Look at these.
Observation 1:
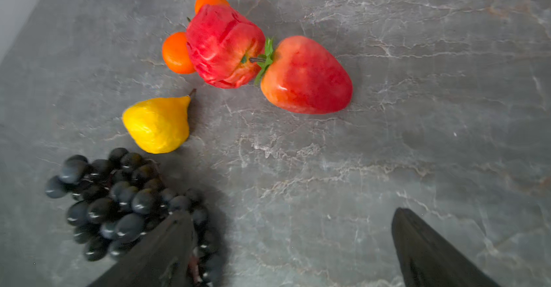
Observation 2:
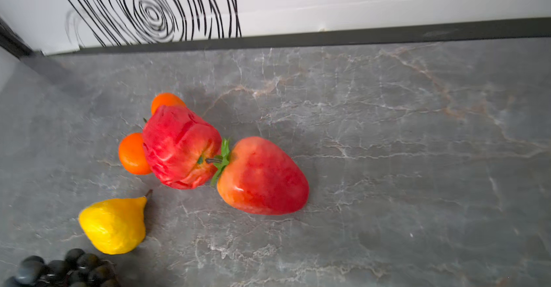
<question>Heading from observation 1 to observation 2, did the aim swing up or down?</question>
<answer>up</answer>
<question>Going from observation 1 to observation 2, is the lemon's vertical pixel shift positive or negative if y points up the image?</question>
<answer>negative</answer>
